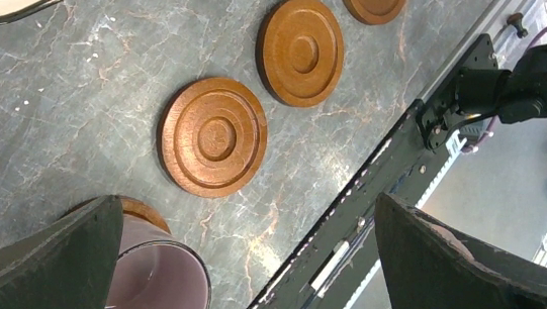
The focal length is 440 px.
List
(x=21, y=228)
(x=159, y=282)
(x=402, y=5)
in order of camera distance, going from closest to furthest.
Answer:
(x=21, y=228)
(x=159, y=282)
(x=402, y=5)

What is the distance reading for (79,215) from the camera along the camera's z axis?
114mm

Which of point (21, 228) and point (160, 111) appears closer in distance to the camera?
point (21, 228)

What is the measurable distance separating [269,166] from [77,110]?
0.195 meters

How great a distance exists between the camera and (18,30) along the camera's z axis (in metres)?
0.291

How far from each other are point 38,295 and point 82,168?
0.264 metres

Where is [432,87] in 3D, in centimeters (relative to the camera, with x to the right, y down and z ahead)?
(21.5, -9.2, 60.2)

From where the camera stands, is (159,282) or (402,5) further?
(402,5)

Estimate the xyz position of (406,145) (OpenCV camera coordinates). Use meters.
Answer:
(0.175, -0.012, 0.584)

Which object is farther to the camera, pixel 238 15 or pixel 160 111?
pixel 238 15

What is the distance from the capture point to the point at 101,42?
0.327 metres

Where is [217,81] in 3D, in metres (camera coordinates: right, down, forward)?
(-0.050, -0.065, 0.384)

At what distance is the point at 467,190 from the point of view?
0.696 meters

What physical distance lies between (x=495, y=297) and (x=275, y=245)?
1.311ft

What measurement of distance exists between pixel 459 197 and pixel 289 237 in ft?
1.109

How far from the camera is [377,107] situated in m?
0.538

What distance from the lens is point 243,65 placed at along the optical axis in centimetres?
40.9

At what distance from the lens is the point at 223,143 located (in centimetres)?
40.1

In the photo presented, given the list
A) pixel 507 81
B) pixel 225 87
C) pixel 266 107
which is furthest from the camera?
pixel 507 81

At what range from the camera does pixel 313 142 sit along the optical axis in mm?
480

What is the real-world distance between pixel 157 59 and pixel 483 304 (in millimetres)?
324

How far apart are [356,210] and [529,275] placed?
46.3 cm

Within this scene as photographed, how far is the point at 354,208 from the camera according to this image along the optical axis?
538 mm
